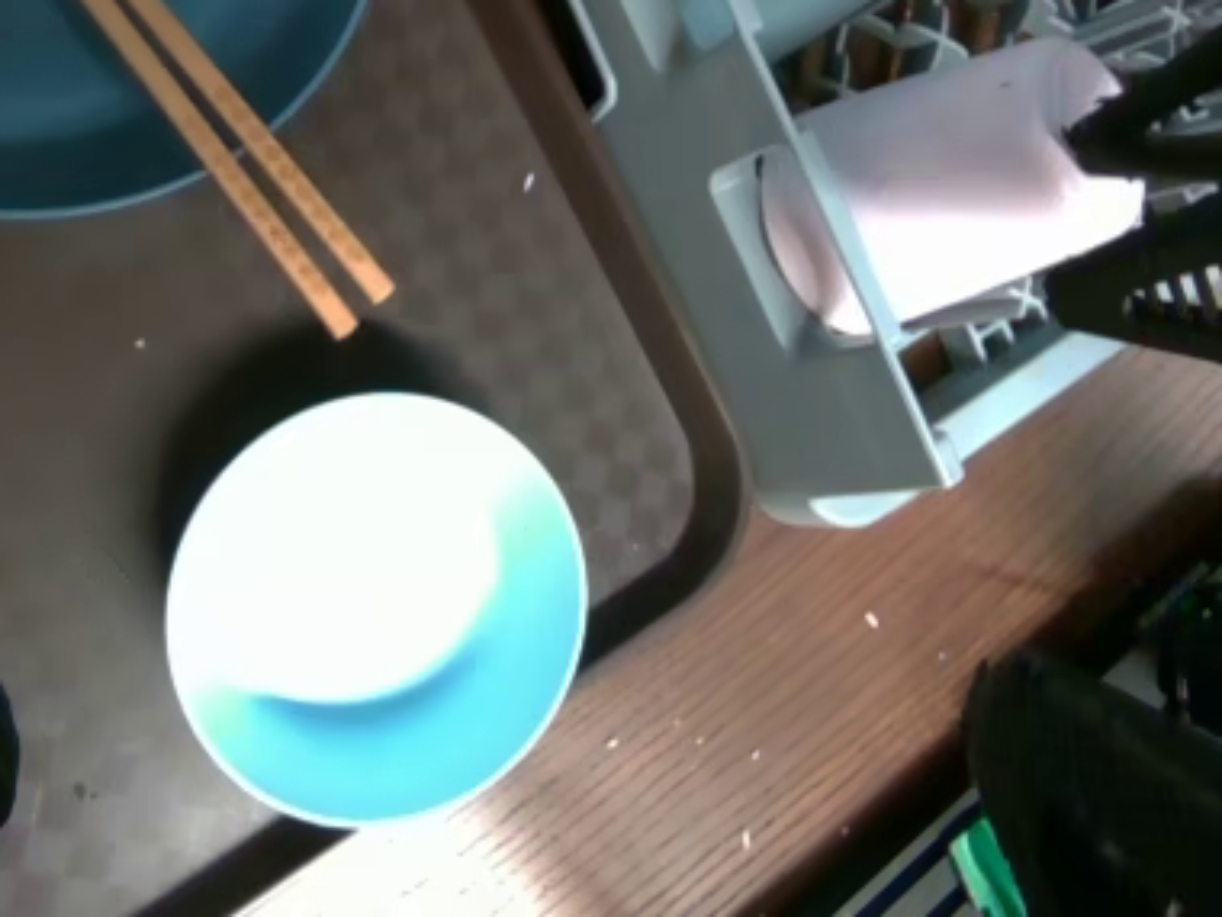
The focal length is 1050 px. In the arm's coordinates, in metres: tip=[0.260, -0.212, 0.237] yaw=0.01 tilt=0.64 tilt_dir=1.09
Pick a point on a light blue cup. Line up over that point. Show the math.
Light blue cup: pixel (364, 760)
Going straight down, the gripper lands at: (229, 527)
Gap right in the picture ~ 0.043 m
Gap up in the picture ~ -0.071 m
Picture right, in the arm's axes = (cos(yaw), sin(yaw)) = (cos(0.01), sin(0.01)) = (1.000, 0.010)
Picture up, in the arm's axes = (-sin(yaw), cos(yaw)) = (-0.010, 1.000)
Move = gap right * picture right + gap up * picture up = 0.043 * (1.000, 0.010) + (-0.071) * (-0.010, 1.000) = (0.044, -0.071) m
New position = tip + move = (0.260, -0.212) + (0.044, -0.071) = (0.304, -0.283) m
Length of the move = sqrt(0.044**2 + (-0.071)**2) = 0.084 m
Lined up before moving (within 0.02 m)? 0.084 >= 0.02, so no
